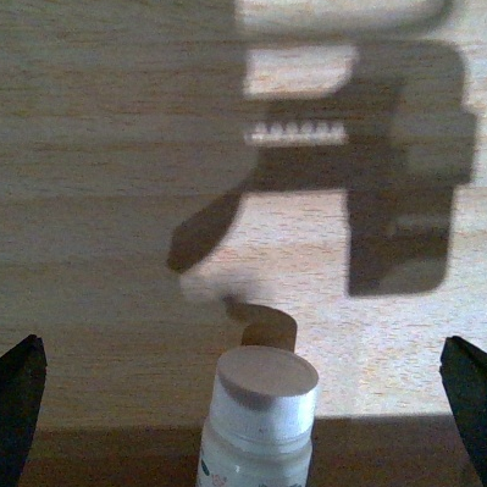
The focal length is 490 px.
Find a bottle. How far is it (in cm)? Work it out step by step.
Position in the image: (259, 437)
Edges: (201, 436), (312, 448)
Apparent size = √((312 − 201)² + (448 − 436)²) = 112 px
Actual size ≈ 2.8 cm
Depth = focal length × actual size ÷ apparent size = 490 × 2.8 ÷ 112 = 12.2 cm
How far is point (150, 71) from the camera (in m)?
0.115
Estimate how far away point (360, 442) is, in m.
0.149
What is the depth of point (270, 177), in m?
0.124
